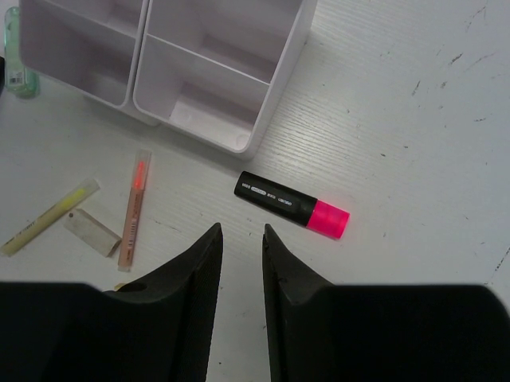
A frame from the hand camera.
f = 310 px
The pale eraser block — how wide is it in reality?
Looks like 2 centimetres.
Quick question, how long is the black-pink marker?
It comes to about 11 centimetres.
Need to know how long the pale eraser block is before moving on.
It's about 6 centimetres long.
